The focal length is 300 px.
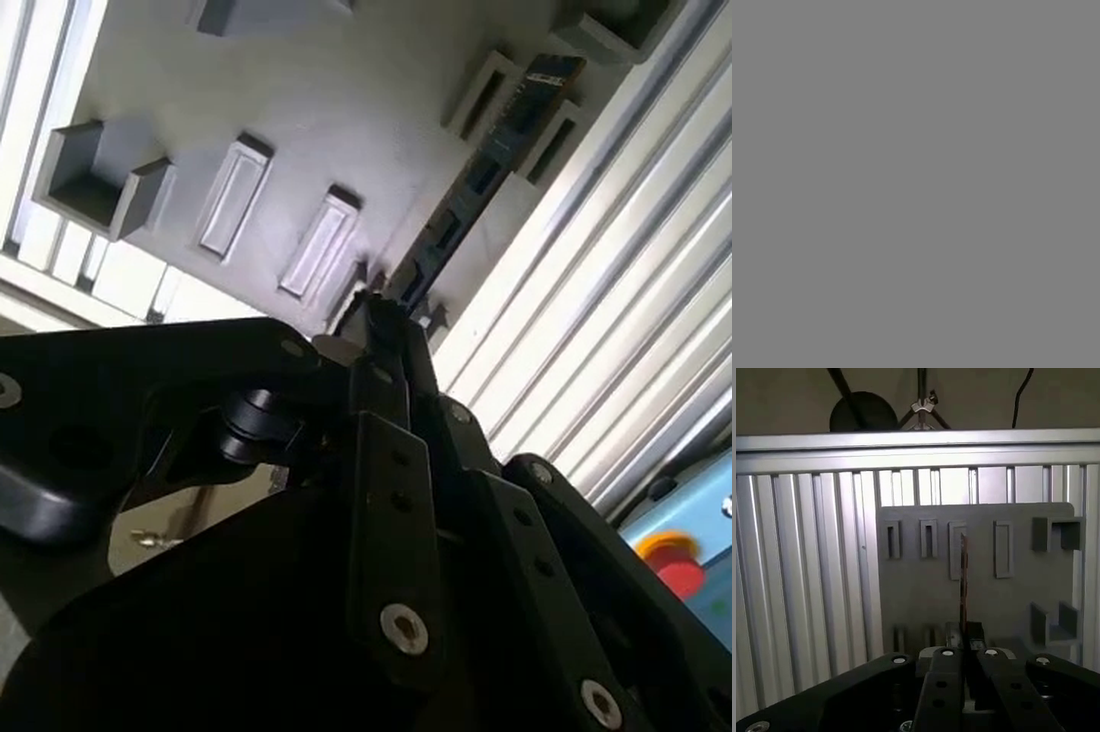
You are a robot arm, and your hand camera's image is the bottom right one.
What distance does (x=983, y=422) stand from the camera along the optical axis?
105.9cm

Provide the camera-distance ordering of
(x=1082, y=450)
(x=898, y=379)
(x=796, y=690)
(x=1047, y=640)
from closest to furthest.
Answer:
(x=1047, y=640), (x=1082, y=450), (x=796, y=690), (x=898, y=379)

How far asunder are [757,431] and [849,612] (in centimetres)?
102.1

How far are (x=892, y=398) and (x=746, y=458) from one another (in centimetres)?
88.7

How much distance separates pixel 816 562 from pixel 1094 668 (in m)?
0.331

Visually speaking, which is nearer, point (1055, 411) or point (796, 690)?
point (796, 690)

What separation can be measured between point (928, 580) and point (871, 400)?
0.922 m

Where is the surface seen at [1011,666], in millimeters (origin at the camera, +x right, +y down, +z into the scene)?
(33, 41, 103)

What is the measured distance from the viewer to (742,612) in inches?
12.58

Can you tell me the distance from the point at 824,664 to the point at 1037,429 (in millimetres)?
334

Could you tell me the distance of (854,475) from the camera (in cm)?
30.7

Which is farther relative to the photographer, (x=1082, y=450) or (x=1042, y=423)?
(x=1042, y=423)

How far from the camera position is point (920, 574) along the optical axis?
1.006ft

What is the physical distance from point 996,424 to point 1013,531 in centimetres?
89.2

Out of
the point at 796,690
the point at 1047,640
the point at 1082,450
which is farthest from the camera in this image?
the point at 796,690

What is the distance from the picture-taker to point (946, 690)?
0.286 ft

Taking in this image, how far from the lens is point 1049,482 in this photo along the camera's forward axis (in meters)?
0.308

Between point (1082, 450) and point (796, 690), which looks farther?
point (796, 690)

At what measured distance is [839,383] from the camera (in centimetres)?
75.1

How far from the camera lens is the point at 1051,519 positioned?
0.871 ft

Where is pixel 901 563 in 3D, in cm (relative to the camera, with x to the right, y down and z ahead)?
(-1.7, 1.3, 30.5)

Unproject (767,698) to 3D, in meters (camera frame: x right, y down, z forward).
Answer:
(-0.161, 0.159, 0.330)

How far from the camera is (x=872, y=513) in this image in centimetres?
30.9
